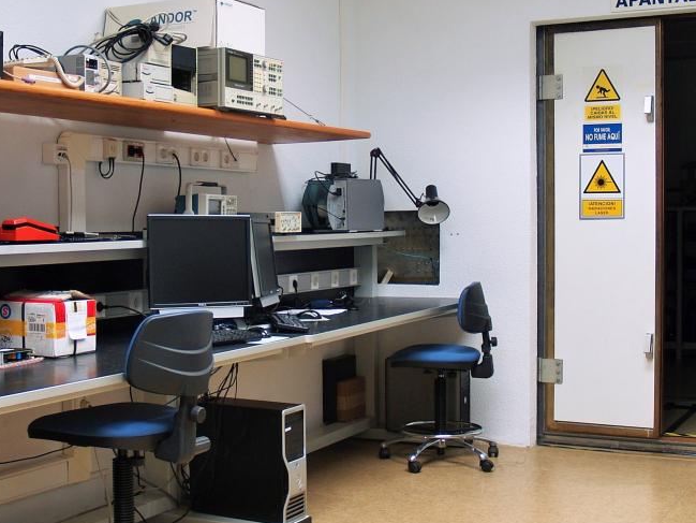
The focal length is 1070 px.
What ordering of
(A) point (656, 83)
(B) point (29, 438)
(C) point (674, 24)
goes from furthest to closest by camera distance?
(C) point (674, 24)
(A) point (656, 83)
(B) point (29, 438)

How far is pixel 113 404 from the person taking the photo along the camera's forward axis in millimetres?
3328

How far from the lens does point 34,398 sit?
2.62 meters

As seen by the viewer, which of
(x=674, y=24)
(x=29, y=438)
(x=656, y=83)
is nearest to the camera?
(x=29, y=438)

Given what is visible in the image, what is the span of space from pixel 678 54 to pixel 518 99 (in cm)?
389

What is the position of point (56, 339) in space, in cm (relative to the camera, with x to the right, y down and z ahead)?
(-88, 23, 317)

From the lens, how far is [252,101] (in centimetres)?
393

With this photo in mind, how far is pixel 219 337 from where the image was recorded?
11.6 feet

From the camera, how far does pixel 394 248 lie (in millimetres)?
5665

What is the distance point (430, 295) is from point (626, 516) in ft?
5.75

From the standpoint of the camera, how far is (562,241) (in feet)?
17.5

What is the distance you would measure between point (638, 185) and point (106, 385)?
3.14m

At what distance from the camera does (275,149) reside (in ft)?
16.4

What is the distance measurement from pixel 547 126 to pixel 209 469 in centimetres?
248

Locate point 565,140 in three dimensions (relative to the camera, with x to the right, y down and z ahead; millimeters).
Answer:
(1062, -593, 5289)

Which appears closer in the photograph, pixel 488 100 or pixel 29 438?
pixel 29 438

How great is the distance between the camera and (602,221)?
17.2 ft

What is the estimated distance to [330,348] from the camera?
5503 millimetres

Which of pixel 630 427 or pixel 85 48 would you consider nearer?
pixel 85 48

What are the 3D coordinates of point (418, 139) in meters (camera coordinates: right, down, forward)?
(0.36, -0.63, 5.53)

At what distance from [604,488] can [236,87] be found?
228 cm

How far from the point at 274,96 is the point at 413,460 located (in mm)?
1783

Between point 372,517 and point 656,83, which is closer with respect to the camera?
point 372,517
